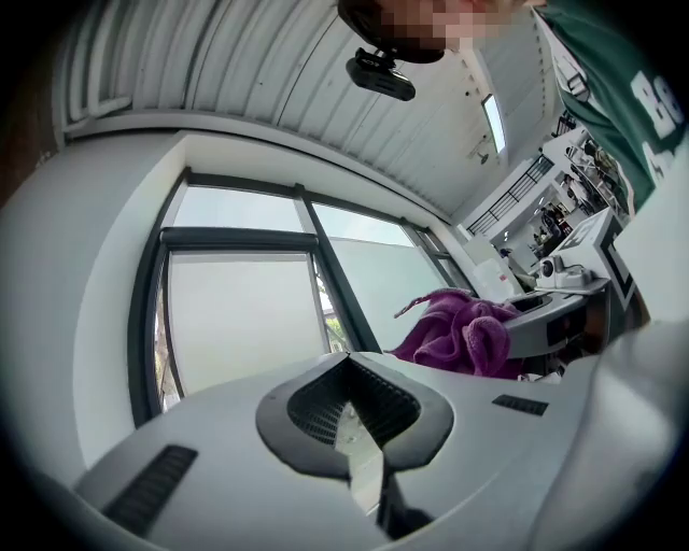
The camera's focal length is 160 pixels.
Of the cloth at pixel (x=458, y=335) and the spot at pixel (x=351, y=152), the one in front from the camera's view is the cloth at pixel (x=458, y=335).
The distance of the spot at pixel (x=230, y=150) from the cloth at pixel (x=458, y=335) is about 142 centimeters.
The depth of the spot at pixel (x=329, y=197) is 153 centimeters.
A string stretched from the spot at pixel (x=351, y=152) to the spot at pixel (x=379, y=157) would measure 37 centimeters.
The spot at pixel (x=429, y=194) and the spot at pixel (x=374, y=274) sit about 227 centimeters from each other.
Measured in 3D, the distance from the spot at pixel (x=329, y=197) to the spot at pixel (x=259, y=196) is 68 centimeters.
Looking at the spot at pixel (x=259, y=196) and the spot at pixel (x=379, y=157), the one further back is the spot at pixel (x=379, y=157).
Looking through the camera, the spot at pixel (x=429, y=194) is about 252 centimeters away.
